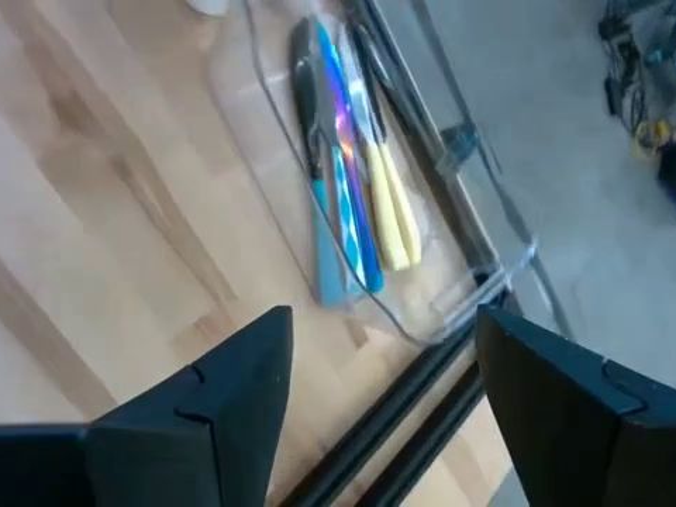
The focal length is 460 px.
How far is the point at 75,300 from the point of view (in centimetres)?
27.9

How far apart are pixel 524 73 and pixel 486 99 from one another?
301 millimetres

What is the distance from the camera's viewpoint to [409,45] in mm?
420

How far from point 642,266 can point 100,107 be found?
2771 mm

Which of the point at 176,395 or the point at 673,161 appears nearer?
the point at 176,395

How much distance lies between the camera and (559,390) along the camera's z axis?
7.2 centimetres

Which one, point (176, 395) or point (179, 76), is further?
point (179, 76)

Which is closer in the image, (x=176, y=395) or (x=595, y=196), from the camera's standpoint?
(x=176, y=395)

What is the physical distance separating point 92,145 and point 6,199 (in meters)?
0.056

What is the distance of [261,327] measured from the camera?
9.1 centimetres

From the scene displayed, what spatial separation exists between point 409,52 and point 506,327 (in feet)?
1.272

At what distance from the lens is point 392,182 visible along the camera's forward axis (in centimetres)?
40.5

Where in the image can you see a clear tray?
(451, 303)

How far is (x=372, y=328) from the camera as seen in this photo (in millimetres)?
397

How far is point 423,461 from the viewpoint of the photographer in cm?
39.5

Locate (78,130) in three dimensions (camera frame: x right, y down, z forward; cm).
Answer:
(-15.9, -7.6, 28.4)

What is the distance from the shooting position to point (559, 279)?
6.540 ft

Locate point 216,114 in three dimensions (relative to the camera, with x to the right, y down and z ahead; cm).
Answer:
(-8.7, -10.0, 33.2)
